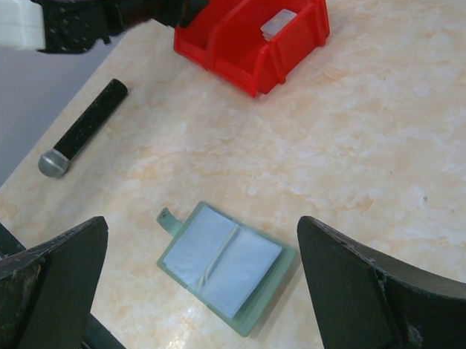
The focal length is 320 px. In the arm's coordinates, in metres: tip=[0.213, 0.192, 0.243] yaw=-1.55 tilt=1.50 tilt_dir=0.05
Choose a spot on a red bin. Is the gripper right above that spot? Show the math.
Red bin: at (222, 41)
Going straight down, the gripper lands at: (297, 322)
Offset right in the image ~ -0.039 m
Offset up in the image ~ 0.413 m
Image right, in the arm's axes = (cos(yaw), sin(yaw)) = (cos(-1.55), sin(-1.55)) = (0.021, -1.000)
Image up, in the arm's axes = (-sin(yaw), cos(yaw)) = (1.000, 0.021)
Move = offset right * image right + offset up * image up = -0.039 * (0.021, -1.000) + 0.413 * (1.000, 0.021) = (0.412, 0.048) m
New position = tip + move = (0.213, 0.192) + (0.412, 0.048) = (0.625, 0.240) m
Length of the move = sqrt(0.412**2 + 0.048**2) = 0.415 m
Lined up (within 0.02 m)? 0.415 >= 0.02, so no
